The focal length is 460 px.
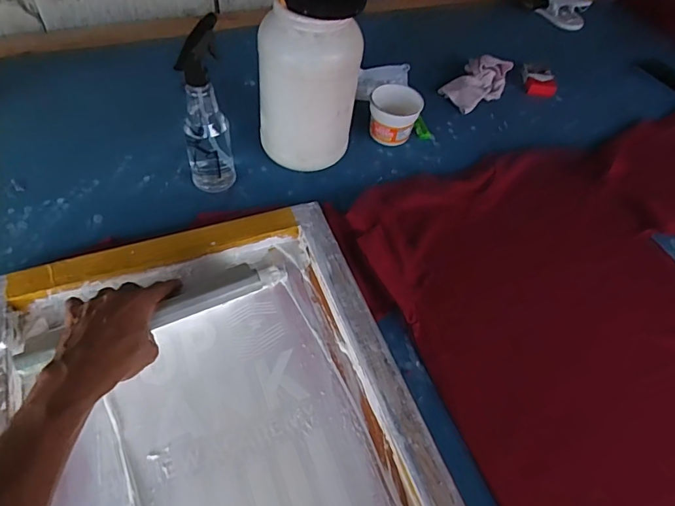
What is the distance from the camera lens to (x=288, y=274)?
659mm

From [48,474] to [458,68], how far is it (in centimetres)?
98.5

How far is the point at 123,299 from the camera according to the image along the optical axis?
0.462 m

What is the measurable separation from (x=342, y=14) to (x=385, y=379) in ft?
1.534

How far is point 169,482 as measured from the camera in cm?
49.2

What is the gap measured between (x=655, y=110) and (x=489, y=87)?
0.366 metres

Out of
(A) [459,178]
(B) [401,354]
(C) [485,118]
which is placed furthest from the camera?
(C) [485,118]

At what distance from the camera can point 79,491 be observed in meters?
0.480

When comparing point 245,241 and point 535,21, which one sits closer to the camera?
point 245,241

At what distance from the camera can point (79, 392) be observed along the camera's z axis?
37.7 cm

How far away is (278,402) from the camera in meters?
0.550

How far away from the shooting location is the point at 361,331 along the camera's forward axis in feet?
1.902

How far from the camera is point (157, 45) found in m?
0.966

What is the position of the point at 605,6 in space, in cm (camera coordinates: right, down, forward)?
(66.1, -60.6, 113.3)

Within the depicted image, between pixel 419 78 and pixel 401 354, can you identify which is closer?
pixel 401 354

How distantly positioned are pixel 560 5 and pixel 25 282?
4.489 ft

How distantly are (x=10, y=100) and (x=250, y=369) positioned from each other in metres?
0.674

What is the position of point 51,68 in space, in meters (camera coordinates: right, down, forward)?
(-0.552, -0.356, 0.889)

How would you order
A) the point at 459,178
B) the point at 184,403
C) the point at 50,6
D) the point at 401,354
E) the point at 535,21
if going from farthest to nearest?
the point at 535,21 → the point at 50,6 → the point at 459,178 → the point at 401,354 → the point at 184,403

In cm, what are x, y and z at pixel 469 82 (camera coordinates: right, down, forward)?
(27.5, -35.5, 95.6)

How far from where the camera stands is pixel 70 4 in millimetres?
1059

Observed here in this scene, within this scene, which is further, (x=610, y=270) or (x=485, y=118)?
(x=485, y=118)

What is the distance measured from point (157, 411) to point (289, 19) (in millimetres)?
514
